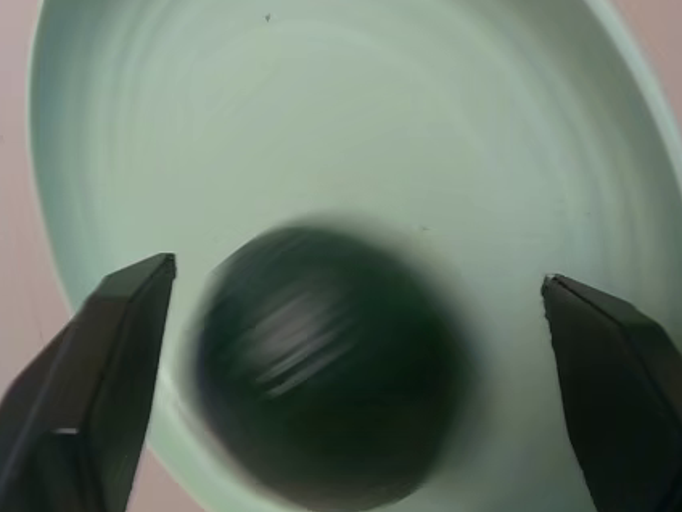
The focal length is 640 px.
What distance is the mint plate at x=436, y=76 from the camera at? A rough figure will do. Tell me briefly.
Estimated at 14 cm.

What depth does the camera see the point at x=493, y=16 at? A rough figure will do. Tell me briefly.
Roughly 13 cm.

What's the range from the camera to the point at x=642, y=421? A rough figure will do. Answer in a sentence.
The camera is 9 cm from the point at x=642, y=421.

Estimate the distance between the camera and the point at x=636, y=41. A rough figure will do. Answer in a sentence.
It's 11 cm away.

